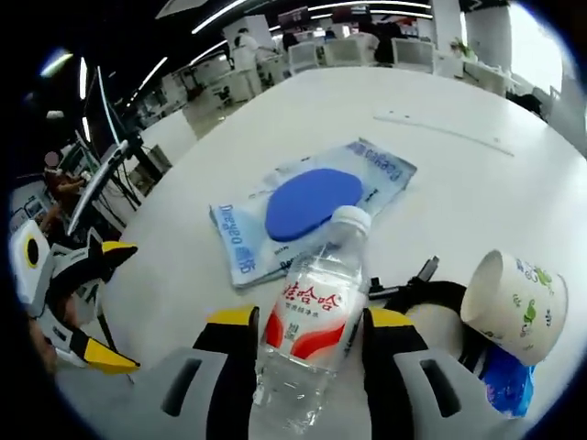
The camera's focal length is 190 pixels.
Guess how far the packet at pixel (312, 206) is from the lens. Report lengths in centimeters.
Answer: It's 19.4 cm away.
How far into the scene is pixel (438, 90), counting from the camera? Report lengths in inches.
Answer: I'd say 14.7 in.
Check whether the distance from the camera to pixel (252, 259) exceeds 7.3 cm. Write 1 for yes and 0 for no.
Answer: 1
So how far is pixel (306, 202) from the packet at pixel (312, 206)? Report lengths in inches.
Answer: Around 0.4 in, point to point.
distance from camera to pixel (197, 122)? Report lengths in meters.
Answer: Somewhere near 3.385 m.
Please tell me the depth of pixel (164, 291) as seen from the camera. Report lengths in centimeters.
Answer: It's 18.9 cm away.
